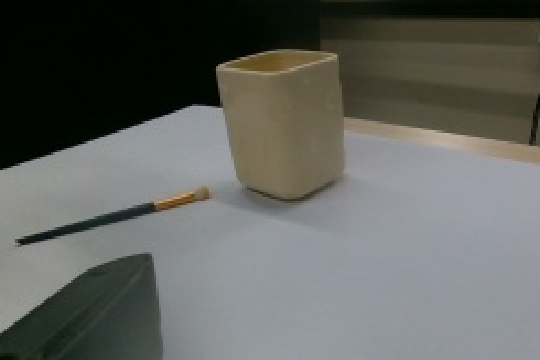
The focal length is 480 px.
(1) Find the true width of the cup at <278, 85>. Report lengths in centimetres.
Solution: Something like 9.9 cm.
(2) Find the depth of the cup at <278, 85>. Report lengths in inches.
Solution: It's 14.0 in away.
